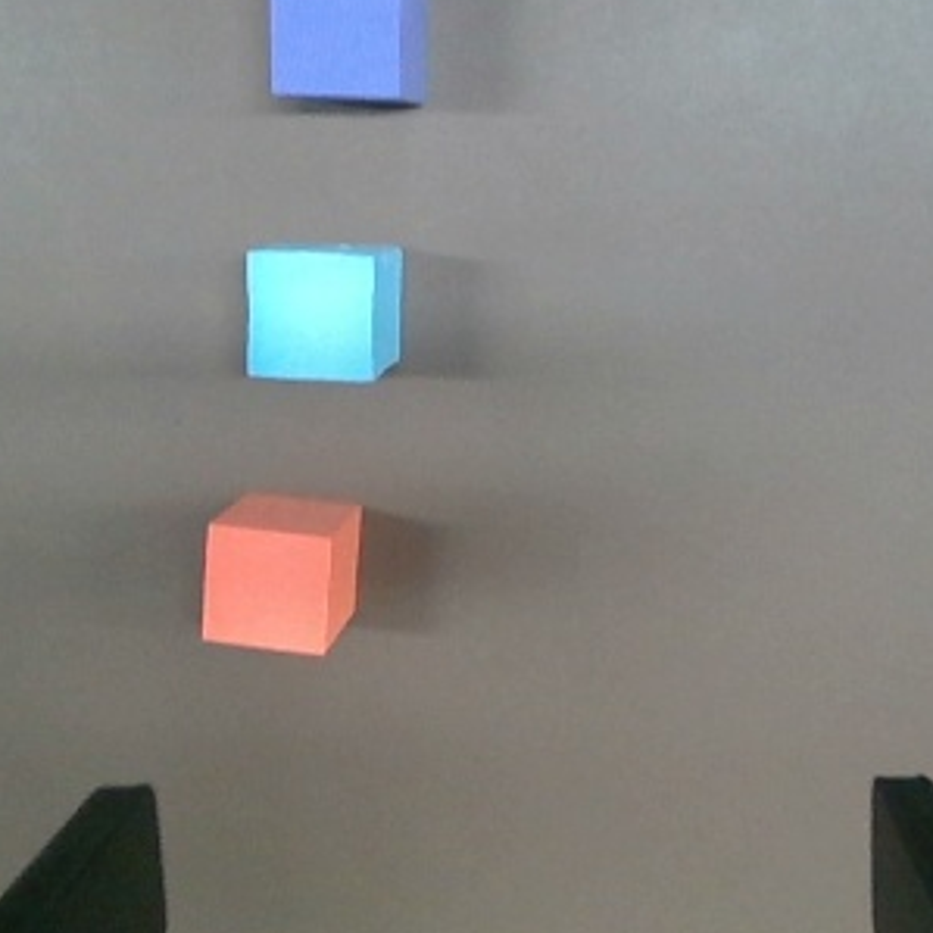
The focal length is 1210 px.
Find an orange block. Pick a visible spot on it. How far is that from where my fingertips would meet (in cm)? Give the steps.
Where the fingertips would meet: at (517, 800), depth ≈ 16.4 cm
Orange block: at (282, 572), depth ≈ 58.7 cm
Ahead = object depth - fingertip depth = 58.7 - 16.4 = 42.3 cm
Right of the fingertips ≈ -14.2 cm
Down from the fingertips ≈ 4.3 cm
Distance = √(ahead² + right² + down²) = √(42.3² + (-14.2)² + 4.3²) = 44.8 cm
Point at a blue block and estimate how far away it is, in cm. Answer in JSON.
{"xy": [351, 20], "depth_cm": 53.9}
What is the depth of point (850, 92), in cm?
58.9
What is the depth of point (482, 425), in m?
0.630
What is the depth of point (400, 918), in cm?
68.3
